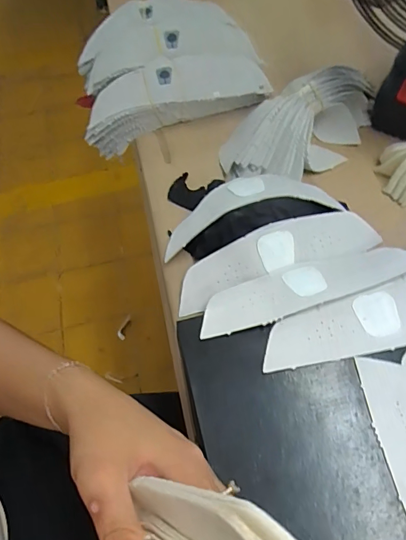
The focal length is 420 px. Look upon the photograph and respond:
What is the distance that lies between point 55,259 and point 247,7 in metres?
1.005

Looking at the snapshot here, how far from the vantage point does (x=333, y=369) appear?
32.1cm

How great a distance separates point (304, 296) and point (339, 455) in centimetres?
12.9

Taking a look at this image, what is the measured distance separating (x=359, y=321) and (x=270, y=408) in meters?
0.103

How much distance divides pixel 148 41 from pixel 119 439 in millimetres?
459

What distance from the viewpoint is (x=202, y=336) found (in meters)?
0.345

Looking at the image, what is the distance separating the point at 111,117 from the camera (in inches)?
19.59

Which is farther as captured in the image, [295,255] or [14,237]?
[14,237]

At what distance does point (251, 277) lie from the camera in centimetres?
38.8

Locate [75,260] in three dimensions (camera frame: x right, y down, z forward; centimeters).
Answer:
(-40.6, -2.2, 138.8)

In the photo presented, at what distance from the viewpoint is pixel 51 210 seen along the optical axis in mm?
1493

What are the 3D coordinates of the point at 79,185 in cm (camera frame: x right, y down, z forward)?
(-41.2, -27.3, 148.3)

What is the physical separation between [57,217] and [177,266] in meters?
1.174

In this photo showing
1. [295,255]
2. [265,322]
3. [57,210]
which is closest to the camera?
[265,322]

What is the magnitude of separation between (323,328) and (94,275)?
107.9 cm

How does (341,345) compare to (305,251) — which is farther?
(305,251)

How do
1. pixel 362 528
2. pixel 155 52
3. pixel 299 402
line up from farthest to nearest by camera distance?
pixel 155 52, pixel 299 402, pixel 362 528

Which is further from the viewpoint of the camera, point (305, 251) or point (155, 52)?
point (155, 52)

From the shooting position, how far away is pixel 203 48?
51.2 cm

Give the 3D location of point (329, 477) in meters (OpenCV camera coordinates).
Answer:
(0.089, 0.147, 0.278)

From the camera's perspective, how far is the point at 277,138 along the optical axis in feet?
1.462

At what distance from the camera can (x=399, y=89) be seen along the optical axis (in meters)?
0.448

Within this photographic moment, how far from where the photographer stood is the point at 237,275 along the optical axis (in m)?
0.391
